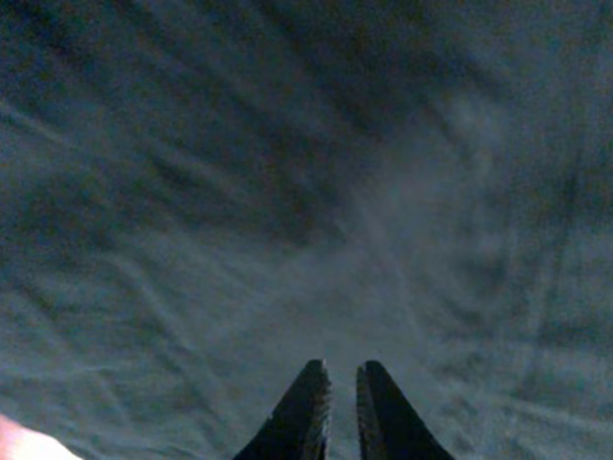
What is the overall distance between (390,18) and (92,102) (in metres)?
0.092

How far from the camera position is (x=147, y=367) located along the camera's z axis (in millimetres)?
189

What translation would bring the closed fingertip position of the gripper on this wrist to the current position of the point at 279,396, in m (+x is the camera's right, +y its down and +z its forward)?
(-0.019, 0.034, 0.076)

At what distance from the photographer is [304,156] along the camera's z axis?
0.116 m

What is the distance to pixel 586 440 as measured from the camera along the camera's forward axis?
0.435ft

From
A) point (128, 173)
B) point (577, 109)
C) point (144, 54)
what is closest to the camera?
point (577, 109)

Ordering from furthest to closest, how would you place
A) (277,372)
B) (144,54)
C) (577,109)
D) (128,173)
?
1. (277,372)
2. (128,173)
3. (144,54)
4. (577,109)

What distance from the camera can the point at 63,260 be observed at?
17.0 cm

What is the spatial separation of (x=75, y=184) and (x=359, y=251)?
3.95 inches

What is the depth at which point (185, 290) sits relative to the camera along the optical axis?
157mm

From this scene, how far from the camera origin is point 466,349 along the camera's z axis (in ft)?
0.427

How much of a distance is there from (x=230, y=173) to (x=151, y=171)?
0.028 m

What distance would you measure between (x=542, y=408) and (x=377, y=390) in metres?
0.093

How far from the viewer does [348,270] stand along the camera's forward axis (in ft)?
0.427

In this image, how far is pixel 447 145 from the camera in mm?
102

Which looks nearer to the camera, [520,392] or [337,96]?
[337,96]

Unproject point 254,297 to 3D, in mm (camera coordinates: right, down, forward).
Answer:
(-18, 24, 148)

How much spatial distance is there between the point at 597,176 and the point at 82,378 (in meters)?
0.229

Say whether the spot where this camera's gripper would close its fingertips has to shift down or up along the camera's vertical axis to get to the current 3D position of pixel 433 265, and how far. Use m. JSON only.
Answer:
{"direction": "up", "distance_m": 0.024}

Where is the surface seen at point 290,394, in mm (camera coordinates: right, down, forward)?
(-3, 29, 75)

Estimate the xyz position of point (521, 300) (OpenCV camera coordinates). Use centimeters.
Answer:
(6.3, 2.1, 11.6)

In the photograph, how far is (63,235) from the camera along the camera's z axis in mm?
163

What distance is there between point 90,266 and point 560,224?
0.163 m

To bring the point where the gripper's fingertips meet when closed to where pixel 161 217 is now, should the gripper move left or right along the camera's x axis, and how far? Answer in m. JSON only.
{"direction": "left", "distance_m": 0.056}

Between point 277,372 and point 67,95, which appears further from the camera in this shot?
point 277,372

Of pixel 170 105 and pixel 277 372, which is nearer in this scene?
pixel 170 105

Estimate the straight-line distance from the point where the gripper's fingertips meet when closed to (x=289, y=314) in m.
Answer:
0.055
